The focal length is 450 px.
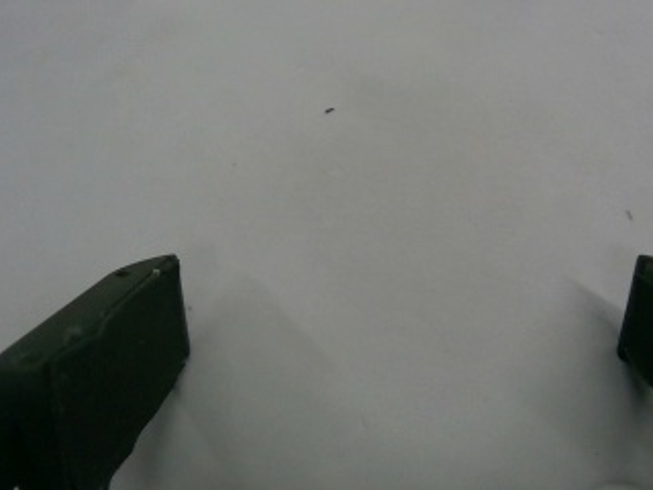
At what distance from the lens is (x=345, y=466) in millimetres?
85

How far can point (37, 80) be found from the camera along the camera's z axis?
0.140 m

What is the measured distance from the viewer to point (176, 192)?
11.7 cm

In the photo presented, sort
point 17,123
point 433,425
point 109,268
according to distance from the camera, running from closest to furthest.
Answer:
1. point 433,425
2. point 109,268
3. point 17,123

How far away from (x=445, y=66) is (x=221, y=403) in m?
0.110

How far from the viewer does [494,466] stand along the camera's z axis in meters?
0.083

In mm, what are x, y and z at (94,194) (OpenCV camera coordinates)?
(-59, -13, 119)

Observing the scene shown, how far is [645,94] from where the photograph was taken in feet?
0.394

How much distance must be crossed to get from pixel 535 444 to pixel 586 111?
0.297ft

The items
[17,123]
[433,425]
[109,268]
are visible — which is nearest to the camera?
[433,425]

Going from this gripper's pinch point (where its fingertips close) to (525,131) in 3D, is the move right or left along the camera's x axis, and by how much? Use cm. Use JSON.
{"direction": "right", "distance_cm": 3.7}

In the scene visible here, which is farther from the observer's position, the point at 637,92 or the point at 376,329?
the point at 637,92

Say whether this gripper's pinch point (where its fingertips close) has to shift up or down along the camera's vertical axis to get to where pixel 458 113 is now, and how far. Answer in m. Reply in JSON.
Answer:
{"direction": "up", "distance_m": 0.043}

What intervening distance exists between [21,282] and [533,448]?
4.68 inches

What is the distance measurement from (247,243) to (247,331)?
0.85 inches

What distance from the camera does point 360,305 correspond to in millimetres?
100

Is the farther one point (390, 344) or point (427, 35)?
point (427, 35)

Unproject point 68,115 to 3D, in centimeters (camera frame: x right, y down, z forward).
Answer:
(-7.3, -3.7, 13.2)

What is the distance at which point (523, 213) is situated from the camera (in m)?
0.106

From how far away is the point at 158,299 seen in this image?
7.7 cm

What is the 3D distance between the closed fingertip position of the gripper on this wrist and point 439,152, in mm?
34

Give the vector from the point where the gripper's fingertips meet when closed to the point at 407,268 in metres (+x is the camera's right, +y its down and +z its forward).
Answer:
(0.001, -0.001, -0.009)

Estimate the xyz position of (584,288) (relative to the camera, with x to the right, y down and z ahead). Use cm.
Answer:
(5.9, 1.0, 9.7)

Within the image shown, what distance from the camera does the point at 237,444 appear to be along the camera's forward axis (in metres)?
0.089

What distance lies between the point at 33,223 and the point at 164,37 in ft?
0.229

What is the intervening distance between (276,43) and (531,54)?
0.258 feet
